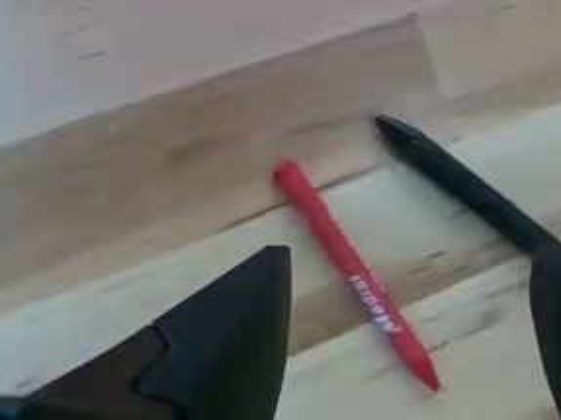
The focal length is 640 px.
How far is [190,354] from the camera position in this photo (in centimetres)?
7.1

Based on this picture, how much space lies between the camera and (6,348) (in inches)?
7.34

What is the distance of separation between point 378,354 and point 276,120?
8.0cm

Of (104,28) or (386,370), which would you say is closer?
(104,28)

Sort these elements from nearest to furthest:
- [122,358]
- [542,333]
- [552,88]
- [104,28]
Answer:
[122,358]
[542,333]
[104,28]
[552,88]

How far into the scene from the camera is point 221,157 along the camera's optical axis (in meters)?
0.189

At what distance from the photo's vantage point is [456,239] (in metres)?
0.202

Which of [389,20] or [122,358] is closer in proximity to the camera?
[122,358]

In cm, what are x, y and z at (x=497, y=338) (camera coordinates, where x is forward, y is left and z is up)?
(20.7, -7.3, -4.3)

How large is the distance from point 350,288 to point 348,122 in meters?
0.052

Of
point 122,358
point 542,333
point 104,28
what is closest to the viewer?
point 122,358

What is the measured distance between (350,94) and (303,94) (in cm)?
1.5

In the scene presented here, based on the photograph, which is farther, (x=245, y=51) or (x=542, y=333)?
(x=245, y=51)

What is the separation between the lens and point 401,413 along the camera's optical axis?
0.204 m

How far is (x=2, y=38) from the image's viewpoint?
179 millimetres

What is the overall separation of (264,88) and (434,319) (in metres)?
0.091

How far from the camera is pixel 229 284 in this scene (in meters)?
0.091

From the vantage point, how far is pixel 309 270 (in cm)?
19.6

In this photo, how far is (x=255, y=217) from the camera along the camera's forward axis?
0.192 meters

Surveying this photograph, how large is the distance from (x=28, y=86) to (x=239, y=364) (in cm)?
13.3

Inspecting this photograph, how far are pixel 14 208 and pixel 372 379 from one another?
116 mm

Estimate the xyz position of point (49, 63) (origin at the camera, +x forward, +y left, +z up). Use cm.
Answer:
(18.1, 6.3, 4.0)

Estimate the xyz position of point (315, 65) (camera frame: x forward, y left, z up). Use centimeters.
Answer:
(19.1, -1.1, 4.4)
